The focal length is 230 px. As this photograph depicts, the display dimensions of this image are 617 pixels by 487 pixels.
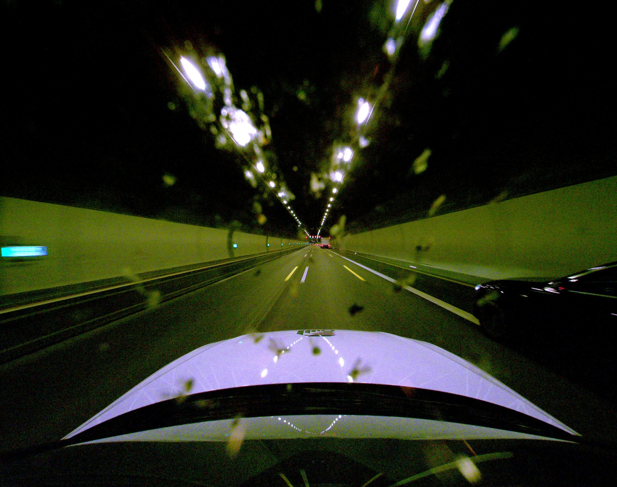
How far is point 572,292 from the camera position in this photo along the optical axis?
258cm

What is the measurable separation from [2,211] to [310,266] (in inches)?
505

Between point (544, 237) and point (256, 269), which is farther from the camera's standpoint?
point (256, 269)

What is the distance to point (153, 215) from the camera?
43.9 feet

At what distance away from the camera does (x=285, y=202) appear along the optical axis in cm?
3272

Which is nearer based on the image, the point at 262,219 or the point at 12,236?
the point at 12,236

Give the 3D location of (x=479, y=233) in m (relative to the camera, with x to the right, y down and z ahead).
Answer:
(7.33, -0.38, 10.14)

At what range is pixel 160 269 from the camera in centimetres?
1342

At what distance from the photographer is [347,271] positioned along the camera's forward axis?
40.9 ft

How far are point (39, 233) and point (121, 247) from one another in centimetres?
343

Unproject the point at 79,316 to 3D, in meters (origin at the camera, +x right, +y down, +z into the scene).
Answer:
(-4.15, 1.30, 4.10)

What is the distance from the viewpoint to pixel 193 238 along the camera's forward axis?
18317mm

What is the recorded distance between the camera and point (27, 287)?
24.5ft

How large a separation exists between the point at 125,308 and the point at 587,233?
1158 centimetres

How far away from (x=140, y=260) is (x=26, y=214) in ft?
17.2

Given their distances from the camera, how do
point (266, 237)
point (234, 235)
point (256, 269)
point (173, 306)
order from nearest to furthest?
1. point (173, 306)
2. point (256, 269)
3. point (234, 235)
4. point (266, 237)

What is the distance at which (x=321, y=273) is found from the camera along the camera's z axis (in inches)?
463

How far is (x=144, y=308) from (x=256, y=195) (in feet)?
66.0

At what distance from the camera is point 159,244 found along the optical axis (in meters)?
14.2

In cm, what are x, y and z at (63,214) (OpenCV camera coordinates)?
(-941, -101, 870)

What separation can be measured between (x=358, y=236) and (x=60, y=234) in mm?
34267

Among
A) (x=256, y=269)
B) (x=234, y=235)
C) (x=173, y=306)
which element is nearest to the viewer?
(x=173, y=306)

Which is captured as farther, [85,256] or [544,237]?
[85,256]
